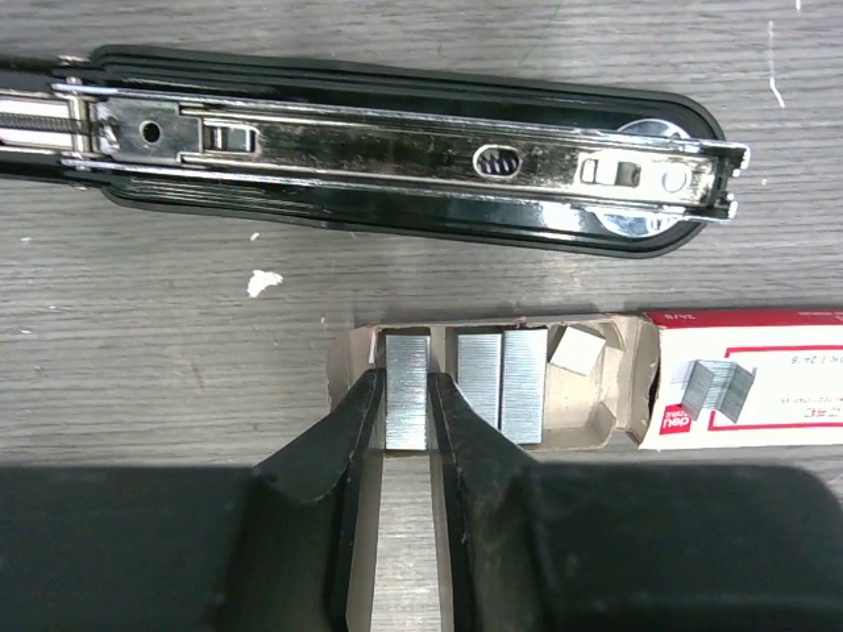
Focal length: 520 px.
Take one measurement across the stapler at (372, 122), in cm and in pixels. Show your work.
Physical size ≈ 3.9 cm
Endpoints: (362, 229), (378, 65)
Size in the image = √((378 - 362)² + (229 - 65)²) = 165 px
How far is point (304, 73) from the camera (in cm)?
12.1
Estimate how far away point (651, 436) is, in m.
0.149
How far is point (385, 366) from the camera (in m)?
0.148
